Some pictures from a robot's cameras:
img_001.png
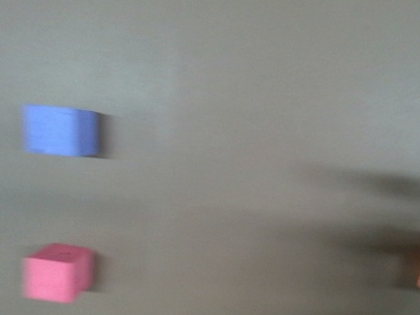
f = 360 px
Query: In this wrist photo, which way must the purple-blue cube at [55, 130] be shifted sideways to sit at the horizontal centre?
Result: Right
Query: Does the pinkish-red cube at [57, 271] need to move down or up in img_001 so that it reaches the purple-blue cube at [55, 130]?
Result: Up
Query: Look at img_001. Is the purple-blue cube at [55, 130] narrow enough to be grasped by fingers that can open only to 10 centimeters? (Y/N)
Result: Y
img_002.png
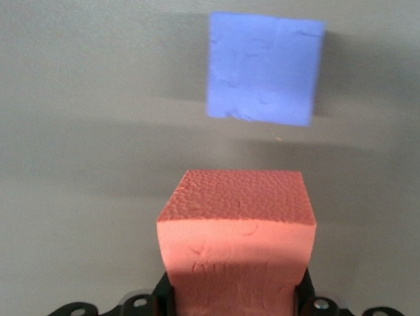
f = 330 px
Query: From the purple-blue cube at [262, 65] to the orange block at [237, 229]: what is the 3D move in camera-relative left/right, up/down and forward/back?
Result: 1.0 centimeters left / 7.9 centimeters down / 6.1 centimeters back
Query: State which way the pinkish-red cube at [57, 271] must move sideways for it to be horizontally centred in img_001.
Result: Right
